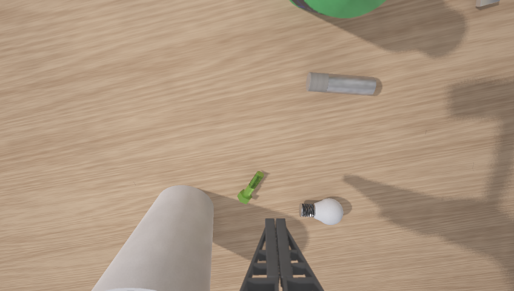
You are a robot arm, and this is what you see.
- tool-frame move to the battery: 5.2 centimeters to the right, 6.2 centimeters up, 7.7 centimeters forward.
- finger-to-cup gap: 8.7 centimeters.
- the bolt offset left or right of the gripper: 1.4 centimeters to the left.
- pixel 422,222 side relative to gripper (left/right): Right.
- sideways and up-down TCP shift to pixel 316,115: 4.0 centimeters to the right, 3.1 centimeters up.
